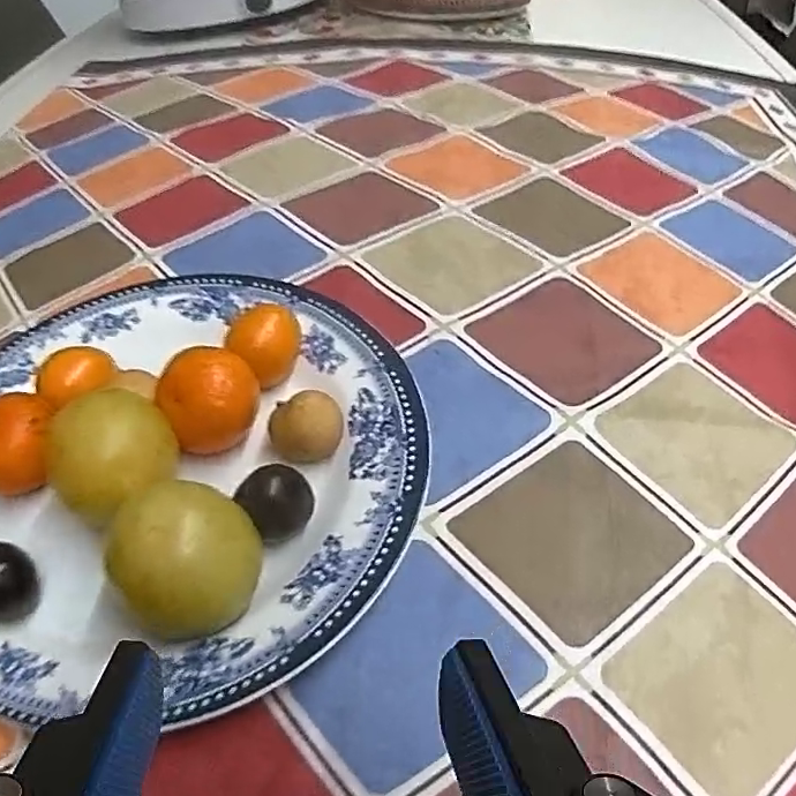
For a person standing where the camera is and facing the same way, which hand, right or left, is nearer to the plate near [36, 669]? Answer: Left
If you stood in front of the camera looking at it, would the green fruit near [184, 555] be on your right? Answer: Yes
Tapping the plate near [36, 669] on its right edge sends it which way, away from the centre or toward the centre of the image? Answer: Away from the centre
